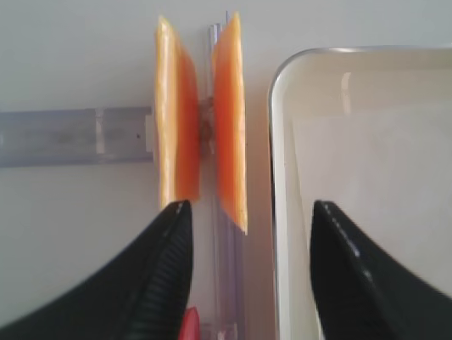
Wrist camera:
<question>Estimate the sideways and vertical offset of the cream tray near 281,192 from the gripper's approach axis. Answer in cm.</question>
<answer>2.1 centimeters to the right / 6.6 centimeters down</answer>
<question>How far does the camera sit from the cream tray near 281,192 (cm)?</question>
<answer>26.0 centimeters</answer>
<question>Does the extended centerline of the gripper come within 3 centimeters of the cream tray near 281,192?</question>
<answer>no</answer>
